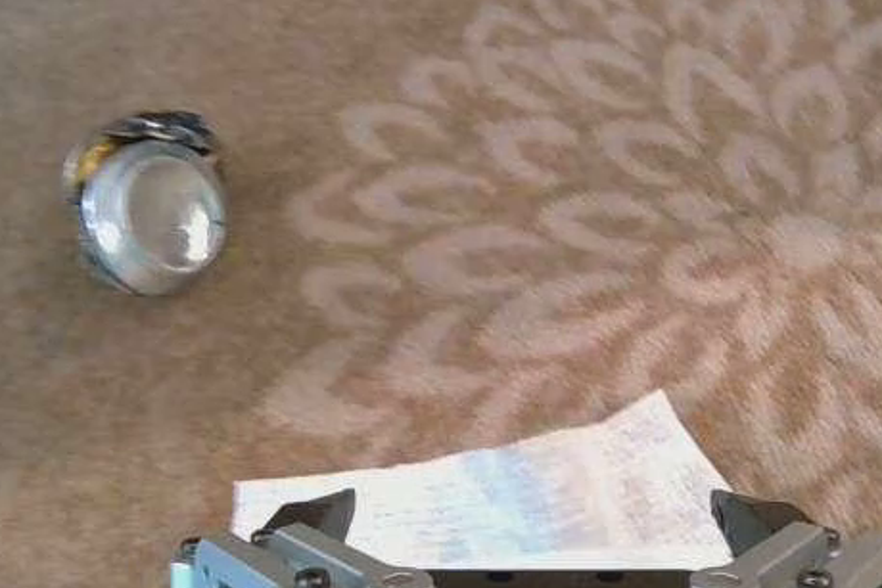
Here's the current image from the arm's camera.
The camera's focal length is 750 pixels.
Measured across, the silvery ball located at column 150, row 217 comes to 5.9 cm.
The 3D distance between the silvery ball located at column 150, row 217 and the white paper located at column 509, row 489 comes to 18.1 cm.
The z-distance from the camera to the silvery ball located at column 150, row 217 is 30.4 cm.
